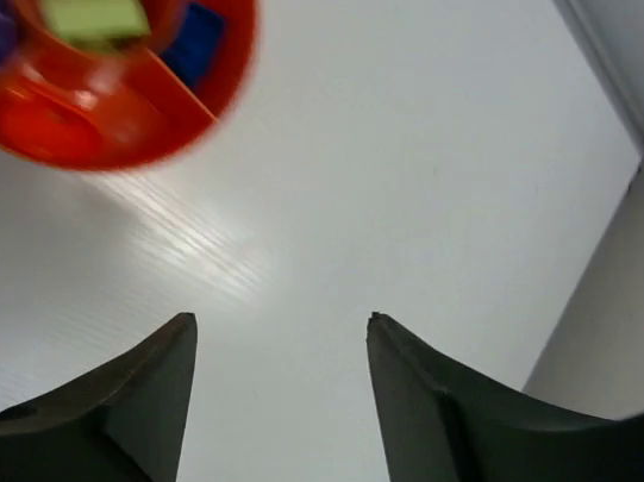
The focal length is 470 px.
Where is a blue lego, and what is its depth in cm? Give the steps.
Position in the image: (192, 51)
Opposite edges: (177, 37), (213, 56)
Span in the image = √((213 - 177)² + (56 - 37)²) = 41 px
Real span ≈ 2.0 cm
Distance = focal length · real span / span in the image = 470 · 2.0 / 41 = 22.9 cm
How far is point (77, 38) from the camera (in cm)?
17.7
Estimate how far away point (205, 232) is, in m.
0.32
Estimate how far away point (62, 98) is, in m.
0.21
